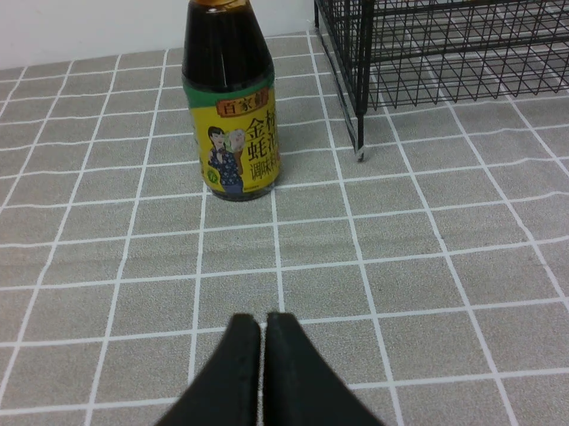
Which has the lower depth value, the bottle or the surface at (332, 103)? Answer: the bottle
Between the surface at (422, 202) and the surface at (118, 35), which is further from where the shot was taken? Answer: the surface at (118, 35)
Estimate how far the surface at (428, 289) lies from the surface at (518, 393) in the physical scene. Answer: ~69 mm
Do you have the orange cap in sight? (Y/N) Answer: N
